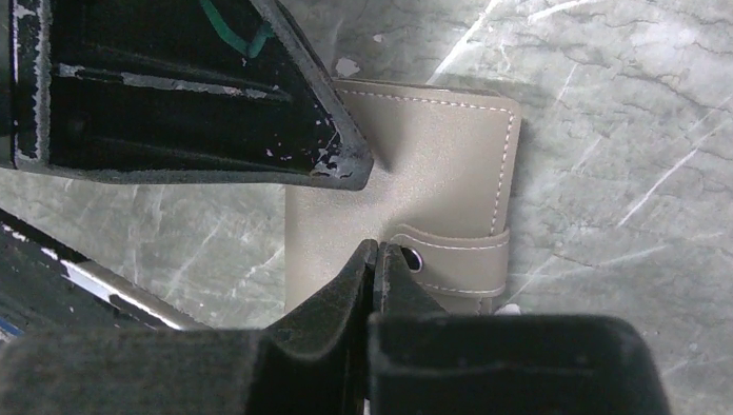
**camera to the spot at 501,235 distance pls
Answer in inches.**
Looks like 5.6 inches.

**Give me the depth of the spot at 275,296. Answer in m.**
It's roughly 0.199 metres from the lens.

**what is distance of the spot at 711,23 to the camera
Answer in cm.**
The spot at 711,23 sits about 11.9 centimetres away.

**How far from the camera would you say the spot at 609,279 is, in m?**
The depth is 0.147 metres.

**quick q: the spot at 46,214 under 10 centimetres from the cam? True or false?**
False

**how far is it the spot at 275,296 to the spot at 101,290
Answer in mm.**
They're about 101 millimetres apart.

